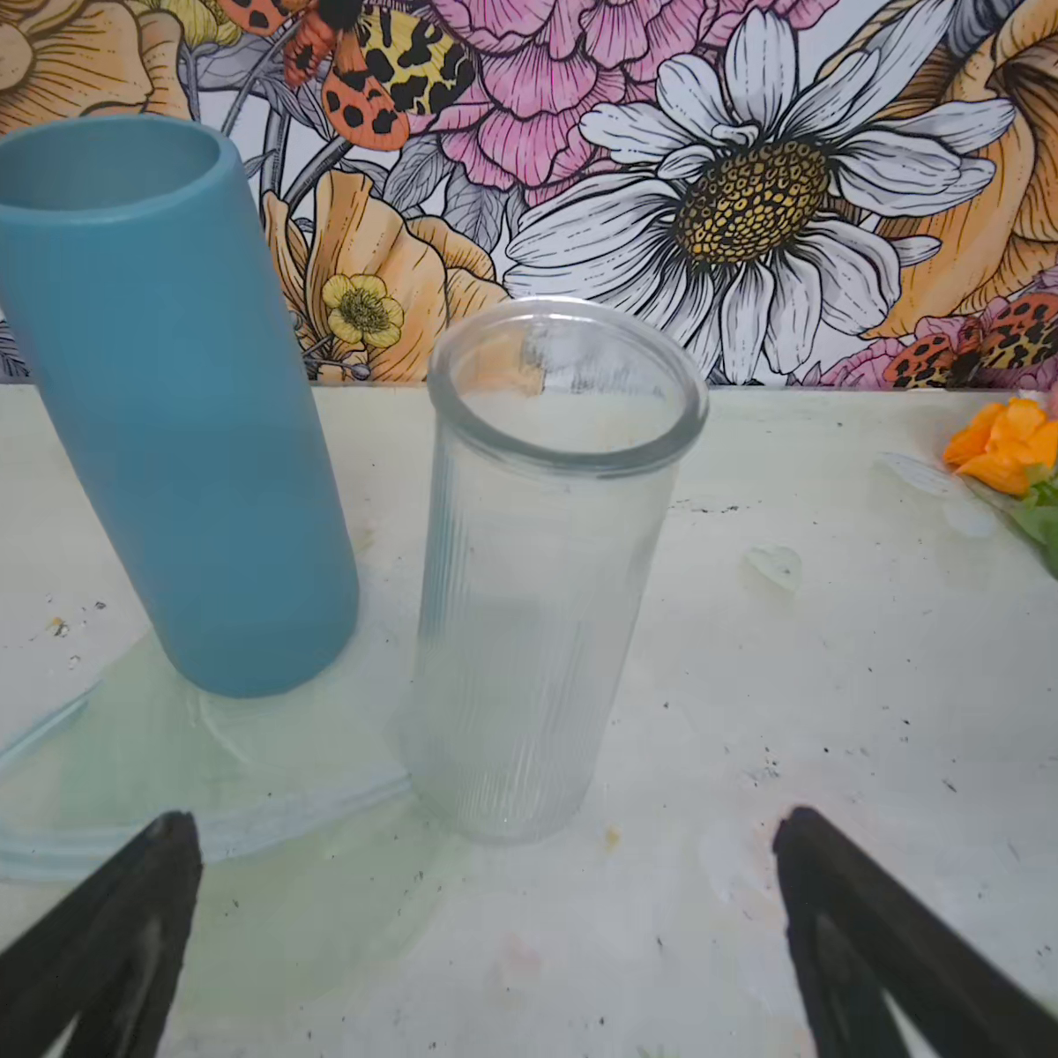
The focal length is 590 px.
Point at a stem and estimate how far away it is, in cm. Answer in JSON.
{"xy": [338, 148], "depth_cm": 37.2}
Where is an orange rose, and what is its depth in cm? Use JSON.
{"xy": [1008, 443], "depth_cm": 40.5}
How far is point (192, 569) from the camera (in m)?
0.22
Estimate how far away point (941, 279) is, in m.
0.47
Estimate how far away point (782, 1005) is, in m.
0.23
